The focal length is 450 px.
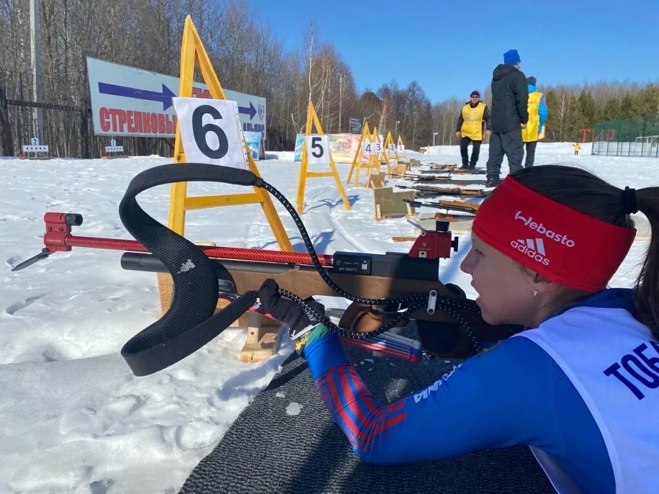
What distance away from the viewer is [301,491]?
50.5 inches

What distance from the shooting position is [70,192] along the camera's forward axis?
685 centimetres

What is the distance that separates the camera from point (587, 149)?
3372 cm

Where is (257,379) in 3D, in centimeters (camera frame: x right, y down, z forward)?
(-30, 55, 188)

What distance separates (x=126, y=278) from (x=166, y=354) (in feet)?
6.76

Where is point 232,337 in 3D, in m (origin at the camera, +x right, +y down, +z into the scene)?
(-0.48, 0.45, 2.25)

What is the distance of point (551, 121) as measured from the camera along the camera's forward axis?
50312 millimetres

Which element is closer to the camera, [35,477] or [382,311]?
[35,477]

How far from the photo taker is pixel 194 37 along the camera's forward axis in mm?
2604

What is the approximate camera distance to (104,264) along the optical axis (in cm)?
338

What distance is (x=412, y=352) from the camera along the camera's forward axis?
5.69 feet

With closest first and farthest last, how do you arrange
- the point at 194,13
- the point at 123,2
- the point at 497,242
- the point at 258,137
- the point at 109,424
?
the point at 497,242 < the point at 109,424 < the point at 258,137 < the point at 123,2 < the point at 194,13

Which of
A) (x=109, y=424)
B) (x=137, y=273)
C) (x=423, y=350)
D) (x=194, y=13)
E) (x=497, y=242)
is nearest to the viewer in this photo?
(x=497, y=242)

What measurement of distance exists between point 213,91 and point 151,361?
2018 millimetres

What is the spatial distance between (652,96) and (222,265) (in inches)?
2179

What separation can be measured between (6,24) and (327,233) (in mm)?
20672

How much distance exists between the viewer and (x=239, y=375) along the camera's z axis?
6.19 feet

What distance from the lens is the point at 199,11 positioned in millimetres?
25906

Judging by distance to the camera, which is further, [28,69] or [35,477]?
[28,69]

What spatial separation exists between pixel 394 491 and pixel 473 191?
6334 mm

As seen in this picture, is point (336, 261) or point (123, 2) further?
point (123, 2)

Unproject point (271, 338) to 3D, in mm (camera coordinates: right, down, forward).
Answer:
(-271, 431, 2137)

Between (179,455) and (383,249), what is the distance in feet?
9.54
